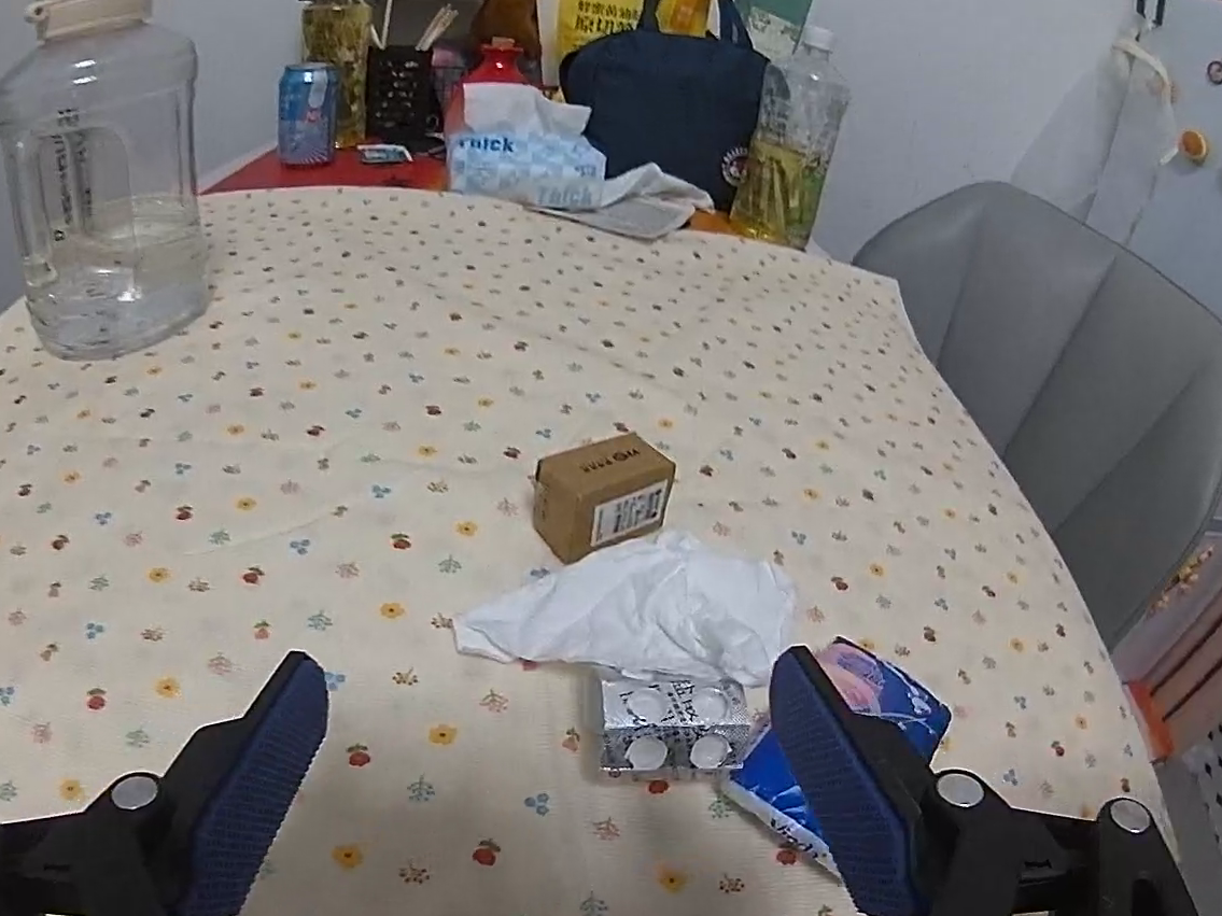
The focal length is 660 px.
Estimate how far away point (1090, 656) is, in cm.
23.4
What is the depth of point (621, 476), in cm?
23.7
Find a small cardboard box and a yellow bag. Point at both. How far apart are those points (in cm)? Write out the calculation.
Small cardboard box: pixel (605, 491), depth ≈ 23.1 cm
Yellow bag: pixel (618, 4), depth ≈ 65.2 cm
Gap in the image plane ≈ 59.0 cm
Depth gap = 65.2 - 23.1 = 42.1 cm
Distance = sqrt(gap in the image plane^2 + depth gap^2) = sqrt(59.0^2 + 42.1^2) = 72.5 cm
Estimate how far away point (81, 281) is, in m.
0.28
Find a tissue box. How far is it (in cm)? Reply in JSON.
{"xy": [527, 160], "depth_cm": 53.1}
